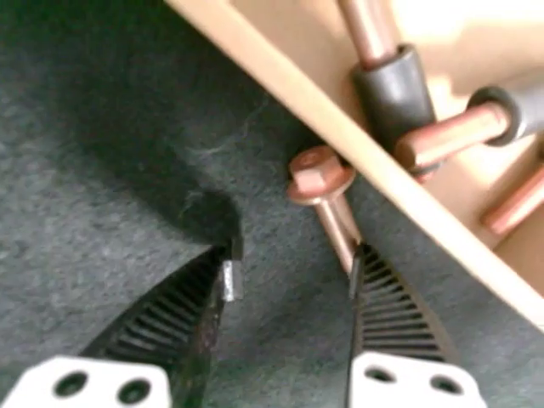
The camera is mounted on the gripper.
Where along the depth axis is the surface at (254, 281), counting from the camera?
[A] 13 cm
[B] 7 cm
[A]
For the log: distance between the surface at (2, 122) and the surface at (158, 332)?
[A] 2 cm
[B] 1 cm
[C] 3 cm
[D] 7 cm
[D]
Guess how far the surface at (2, 122) is from the lens.
[A] 5 cm
[B] 10 cm
[C] 3 cm
[D] 1 cm
[B]
Pick the nearer of the surface at (437, 286) and the surface at (101, 259).
[A] the surface at (101, 259)
[B] the surface at (437, 286)
[A]
